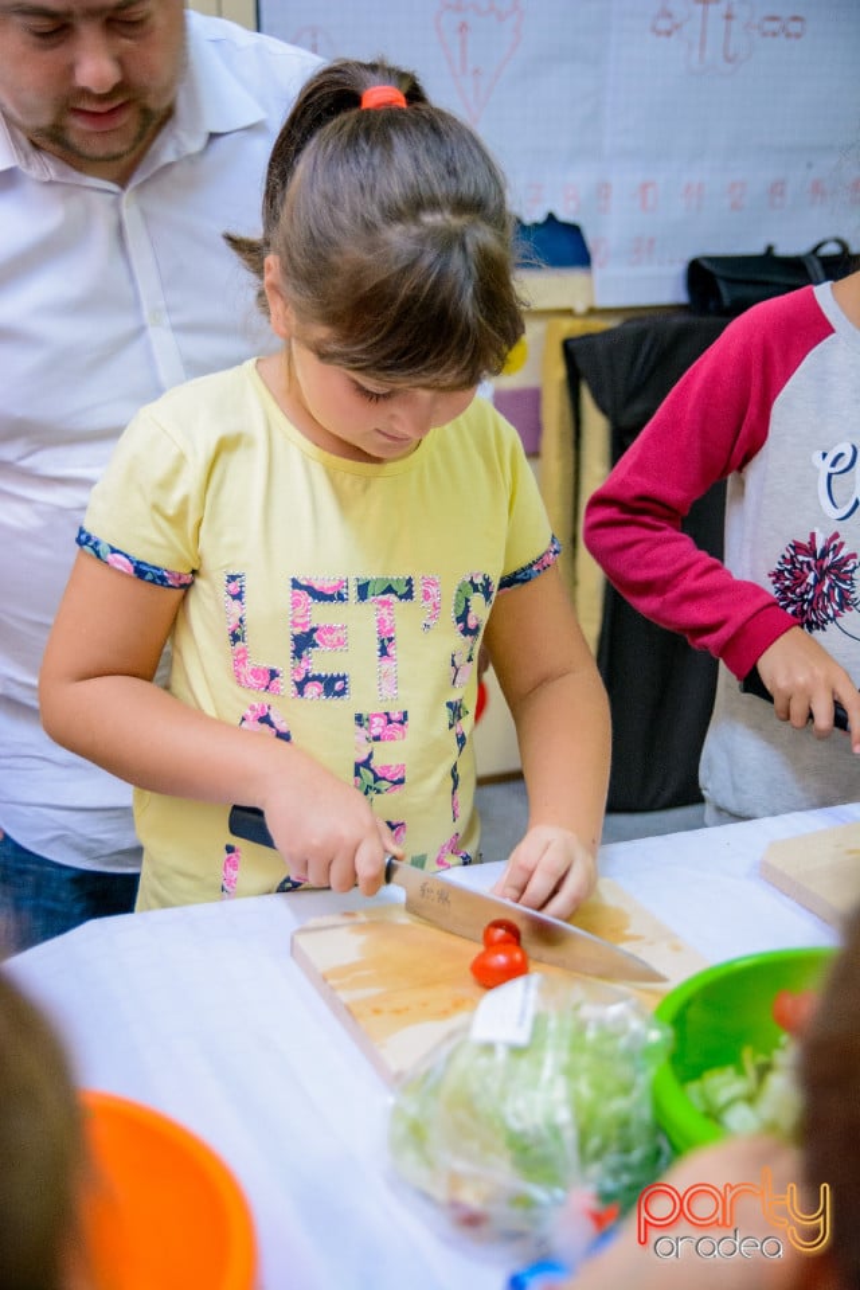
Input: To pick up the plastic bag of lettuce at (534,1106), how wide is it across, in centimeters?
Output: 17.5 cm.
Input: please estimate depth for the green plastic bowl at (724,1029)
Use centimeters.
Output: 121.8 cm.
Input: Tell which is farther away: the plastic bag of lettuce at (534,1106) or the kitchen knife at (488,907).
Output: The kitchen knife.
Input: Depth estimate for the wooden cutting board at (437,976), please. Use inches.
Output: 52.1 in.
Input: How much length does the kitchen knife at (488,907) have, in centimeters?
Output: 33.1 cm.
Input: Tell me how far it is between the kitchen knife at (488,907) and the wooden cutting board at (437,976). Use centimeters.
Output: 6.7 cm.
